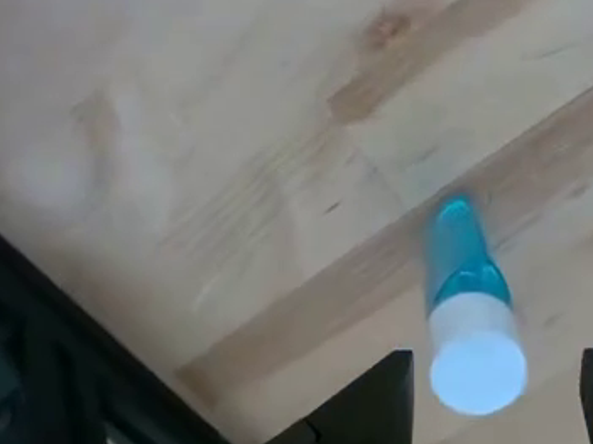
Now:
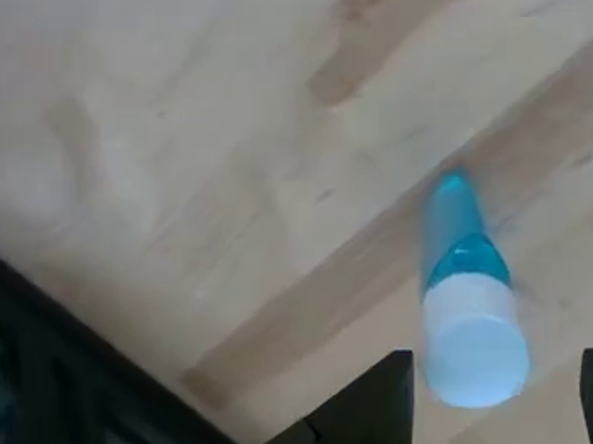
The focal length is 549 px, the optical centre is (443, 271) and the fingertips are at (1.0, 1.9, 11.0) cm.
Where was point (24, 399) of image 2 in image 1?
[28, 385]
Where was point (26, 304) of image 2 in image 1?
[33, 290]
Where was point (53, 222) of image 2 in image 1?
[65, 210]
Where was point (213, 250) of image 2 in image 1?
[223, 250]
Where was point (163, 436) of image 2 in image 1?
[157, 429]
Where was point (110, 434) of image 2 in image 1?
[109, 427]
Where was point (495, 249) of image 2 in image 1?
[498, 271]
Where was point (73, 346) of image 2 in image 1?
[77, 335]
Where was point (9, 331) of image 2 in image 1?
[17, 315]
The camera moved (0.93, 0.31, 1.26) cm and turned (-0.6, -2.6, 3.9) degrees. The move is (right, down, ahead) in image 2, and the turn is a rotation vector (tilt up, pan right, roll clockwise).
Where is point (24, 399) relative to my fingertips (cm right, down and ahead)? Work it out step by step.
Same point in image 1: (28, 385)
Lens distortion: small
Corrected for the turn = (28, 385) rotated by (0.6, 2.6, -3.9) degrees = (75, 402)
Shift in x = 75 − 24 = 51 px
Pixels from centre = 75 − 443 = -368 px
Depth = (focal length × move right − pixels from centre × move ahead) / shift = (549 × 0.93 − (-368) × 1.26) / 51 = (510.57 − (-463.68)) / 51 = 974.25 / 51 = 19.1 cm
Right of the camera ≈ -14.8 cm
Down from the camera ≈ 4.5 cm
From the fingertips = (right, down, depth) − fingertips = (-14.8, 4.5, 19.1) − (1.0, 1.9, 11.0) = (-15.8, 2.6, 8.1) cm
Between the fingers? no
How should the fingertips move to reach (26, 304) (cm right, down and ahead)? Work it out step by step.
Same point in image 1: (33, 290)
Lens distortion: small
Corrected for the turn = (33, 290) rotated by (0.6, 2.6, -3.9) degrees = (73, 310)
Shift in x = 73 − 26 = 47 px
Pixels from centre = 73 − 443 = -370 px
Depth = (focal length × move right − pixels from centre × move ahead) / shift = (549 × 0.93 − (-370) × 1.26) / 47 = (510.57 − (-466.2)) / 47 = 976.77 / 47 = 20.8 cm
Right of the camera ≈ -16.0 cm
Down from the camera ≈ 1.3 cm
From the fingertips = (right, down, depth) − fingertips = (-16.0, 1.3, 20.8) − (1.0, 1.9, 11.0) = (-17.0, -0.6, 9.8) cm
Between the fingers? no
